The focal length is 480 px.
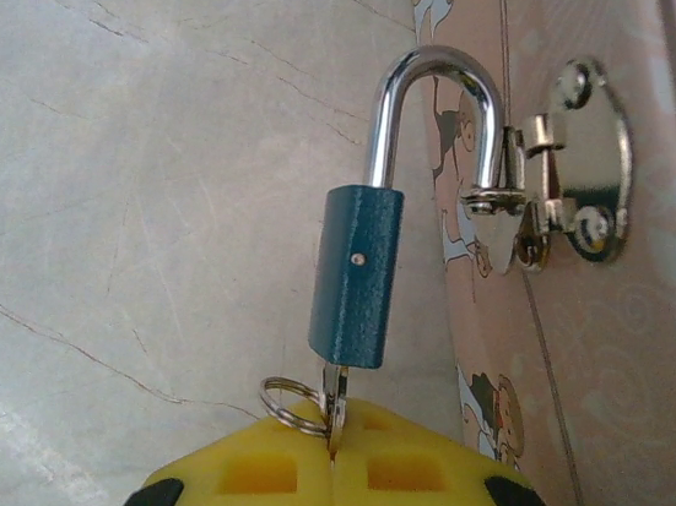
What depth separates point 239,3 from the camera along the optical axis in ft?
0.434

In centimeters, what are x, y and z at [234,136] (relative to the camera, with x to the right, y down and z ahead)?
(-2.8, -3.1, 12.9)

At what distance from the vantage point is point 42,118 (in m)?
0.126

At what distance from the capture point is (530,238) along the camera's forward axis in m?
0.067

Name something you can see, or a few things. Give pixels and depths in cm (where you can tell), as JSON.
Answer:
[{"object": "pink tin", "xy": [623, 380]}, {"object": "hasp", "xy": [514, 201], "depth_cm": 6.6}, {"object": "key", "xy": [334, 390], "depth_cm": 7.4}, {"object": "padlock", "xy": [356, 276], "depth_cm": 6.3}]

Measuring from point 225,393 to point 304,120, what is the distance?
75 millimetres

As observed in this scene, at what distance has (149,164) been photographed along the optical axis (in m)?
0.127

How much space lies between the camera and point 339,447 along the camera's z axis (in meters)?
0.072

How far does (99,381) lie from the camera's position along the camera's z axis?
0.121 metres

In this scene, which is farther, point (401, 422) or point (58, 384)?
point (58, 384)

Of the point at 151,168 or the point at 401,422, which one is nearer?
the point at 401,422

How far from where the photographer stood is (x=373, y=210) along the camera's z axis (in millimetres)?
63

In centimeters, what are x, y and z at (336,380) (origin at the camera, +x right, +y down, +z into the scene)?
(0.0, 1.9, 7.2)

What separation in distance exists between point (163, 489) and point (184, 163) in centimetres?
8.7

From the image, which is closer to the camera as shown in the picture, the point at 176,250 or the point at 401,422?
the point at 401,422

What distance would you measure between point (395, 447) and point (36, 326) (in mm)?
99

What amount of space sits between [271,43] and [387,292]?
3.78 inches

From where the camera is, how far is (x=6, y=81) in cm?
12.7
